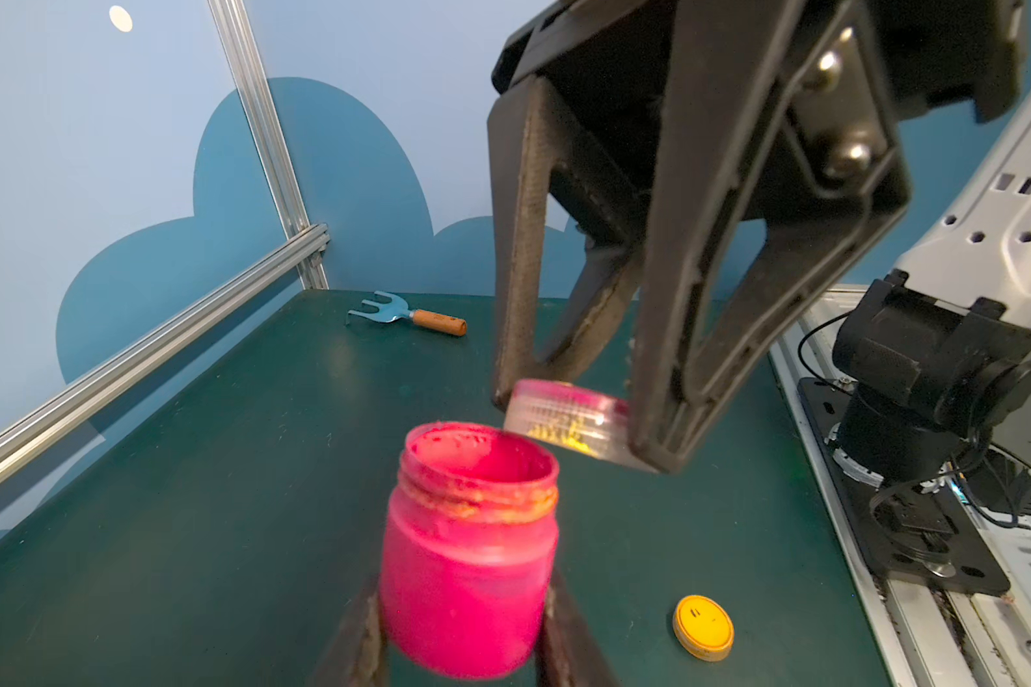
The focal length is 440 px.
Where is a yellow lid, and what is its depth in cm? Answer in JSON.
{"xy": [704, 626], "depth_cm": 27.6}
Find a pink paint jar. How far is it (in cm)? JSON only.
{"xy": [469, 522], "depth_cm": 7.1}
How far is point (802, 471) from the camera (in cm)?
36.8
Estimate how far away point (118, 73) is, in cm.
49.2
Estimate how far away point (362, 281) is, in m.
0.78
